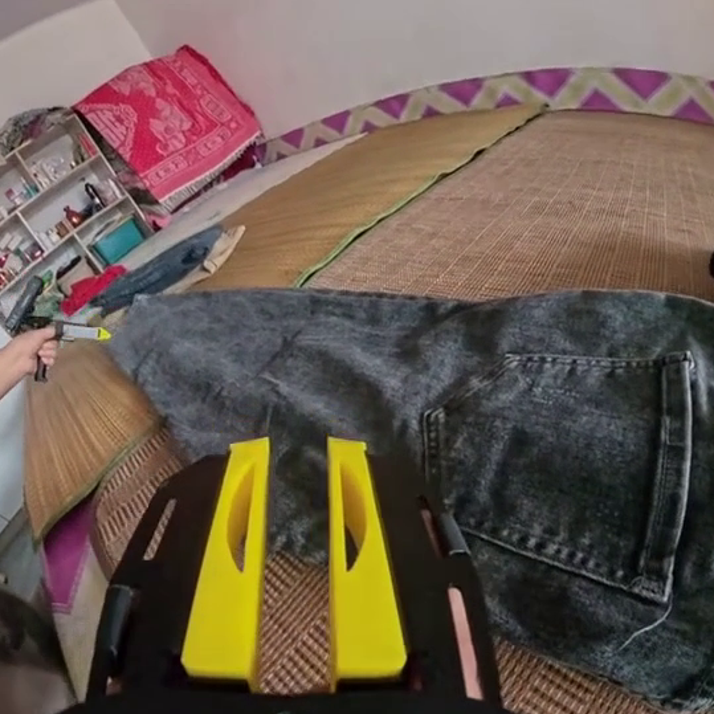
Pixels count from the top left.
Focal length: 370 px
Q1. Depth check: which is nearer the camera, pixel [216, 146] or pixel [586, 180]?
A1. Pixel [586, 180]

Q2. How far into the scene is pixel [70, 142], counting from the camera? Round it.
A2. 2.3 m

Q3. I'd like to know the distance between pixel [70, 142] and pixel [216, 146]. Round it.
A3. 1.2 m

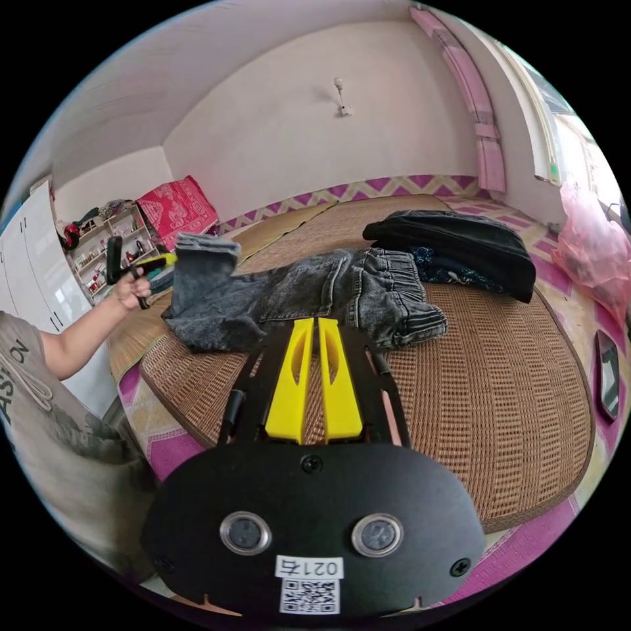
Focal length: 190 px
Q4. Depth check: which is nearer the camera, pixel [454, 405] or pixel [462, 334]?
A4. Pixel [454, 405]

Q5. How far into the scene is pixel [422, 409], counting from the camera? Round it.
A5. 0.2 m

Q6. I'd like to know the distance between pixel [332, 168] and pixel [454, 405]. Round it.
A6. 2.3 m

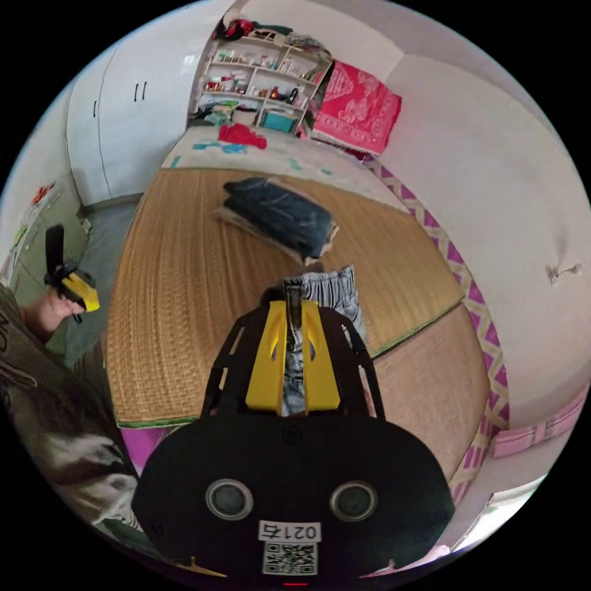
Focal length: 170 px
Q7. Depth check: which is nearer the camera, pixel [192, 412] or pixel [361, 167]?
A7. Pixel [192, 412]

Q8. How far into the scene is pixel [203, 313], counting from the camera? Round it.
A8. 0.5 m

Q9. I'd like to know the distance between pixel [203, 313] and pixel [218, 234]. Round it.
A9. 0.3 m

